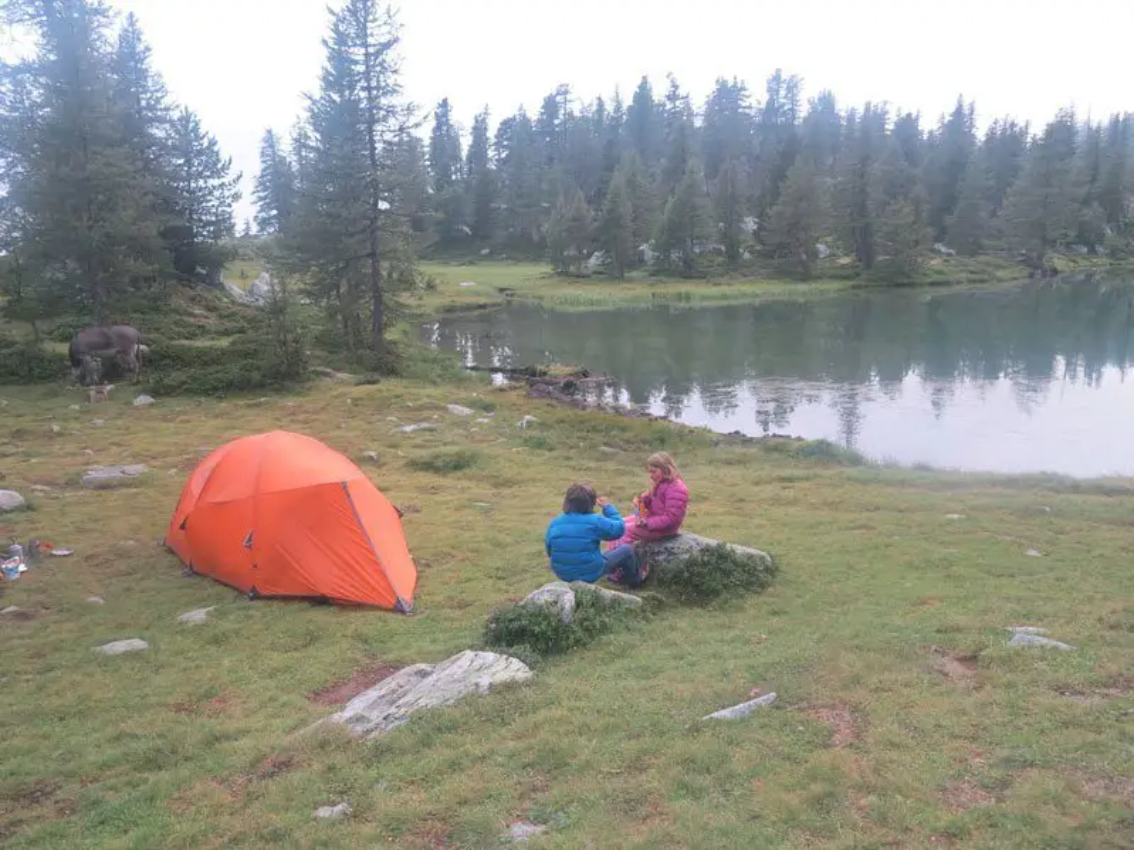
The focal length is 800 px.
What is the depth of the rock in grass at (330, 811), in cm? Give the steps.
Edge pixels: (314, 815), (351, 808)
Physical size ≈ 26.6 cm
Apparent size = √((351 - 314)² + (815 - 808)²) = 38 px
Depth = focal length · physical size / apparent size = 800 · 26.6 / 38 = 560.0 cm
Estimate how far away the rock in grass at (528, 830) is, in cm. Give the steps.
Edge pixels: (505, 831), (545, 831)
Physical size ≈ 26.2 cm
Apparent size = 545 - 505 = 40 px
Depth = focal length · physical size / apparent size = 800 · 26.2 / 40 = 524.0 cm
